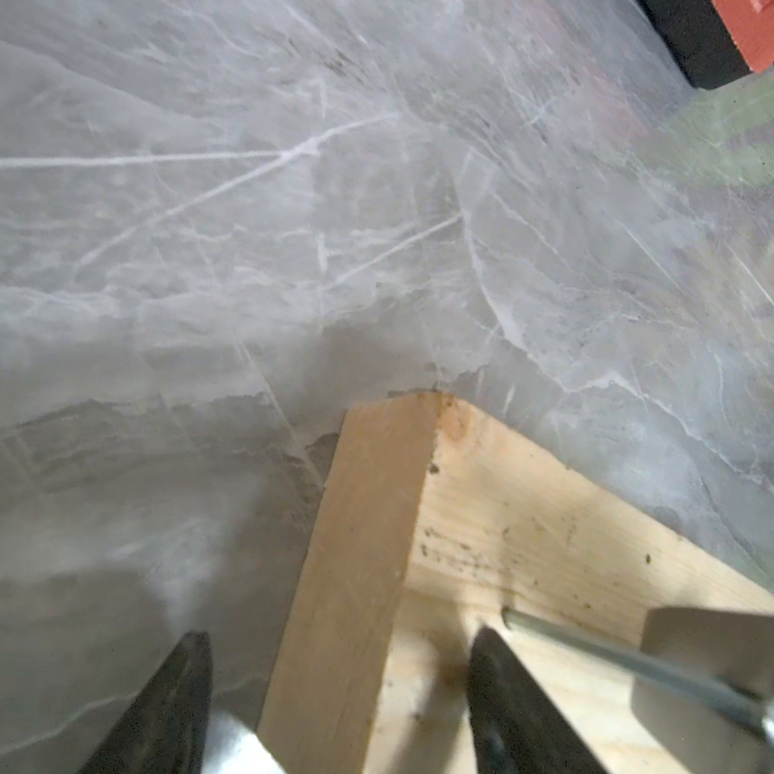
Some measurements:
<question>Estimate the left/right move needed to align the gripper with the pale wooden block at pixel <462, 525>. Measure in centimetres. Just the number. Count right as positive.</question>
<answer>+2.6</answer>
<question>please estimate depth for the pale wooden block at pixel <462, 525>
Measure in centimetres. Just the number.</question>
<answer>10.2</answer>
